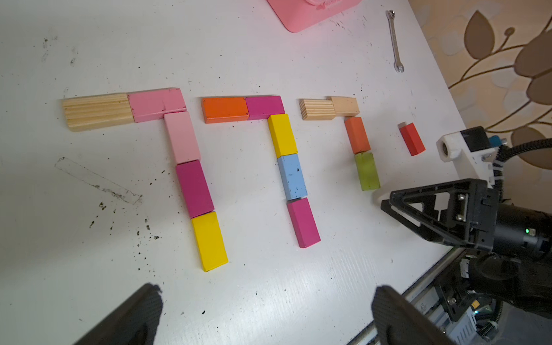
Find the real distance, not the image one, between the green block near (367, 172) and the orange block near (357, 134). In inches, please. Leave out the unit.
2.5
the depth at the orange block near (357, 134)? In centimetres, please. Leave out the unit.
39.7
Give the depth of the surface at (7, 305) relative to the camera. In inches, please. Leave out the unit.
7.2
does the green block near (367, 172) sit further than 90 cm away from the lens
No.
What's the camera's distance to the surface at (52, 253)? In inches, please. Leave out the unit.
8.0
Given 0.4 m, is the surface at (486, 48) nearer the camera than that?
No.
